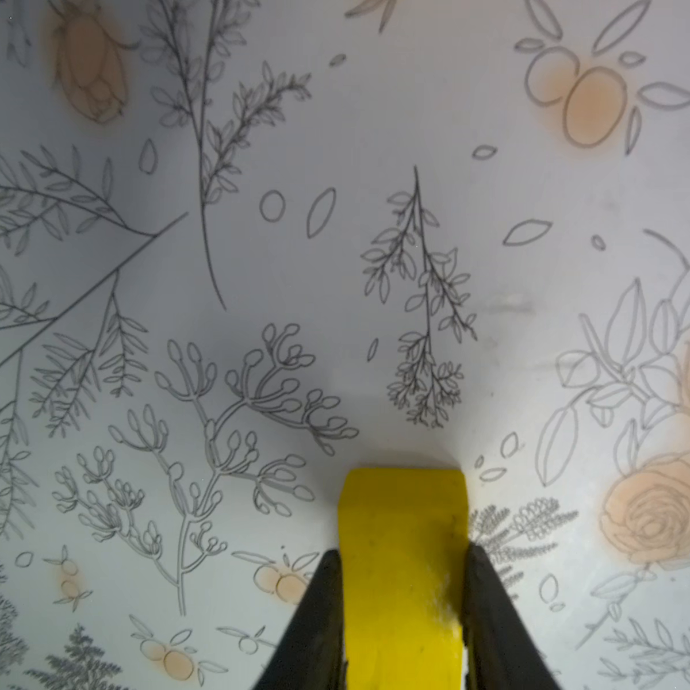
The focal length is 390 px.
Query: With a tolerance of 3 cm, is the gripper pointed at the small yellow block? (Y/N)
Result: Y
